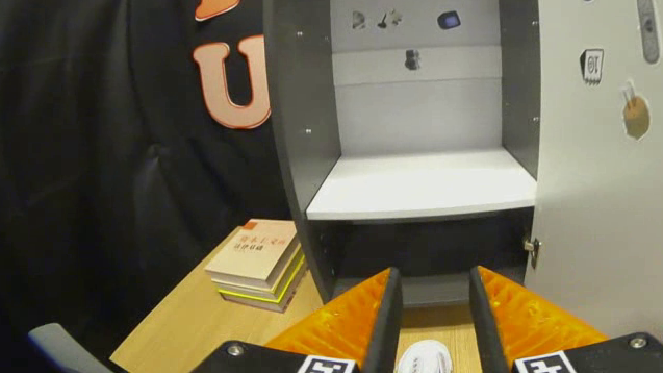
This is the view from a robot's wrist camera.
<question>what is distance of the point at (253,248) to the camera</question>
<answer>Approximately 68.0 cm</answer>
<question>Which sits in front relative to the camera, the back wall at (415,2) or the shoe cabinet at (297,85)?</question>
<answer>The shoe cabinet</answer>
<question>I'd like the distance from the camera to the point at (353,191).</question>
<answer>Approximately 51.0 cm</answer>
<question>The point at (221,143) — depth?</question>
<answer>Approximately 97.3 cm</answer>
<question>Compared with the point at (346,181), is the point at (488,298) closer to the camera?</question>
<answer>Yes</answer>
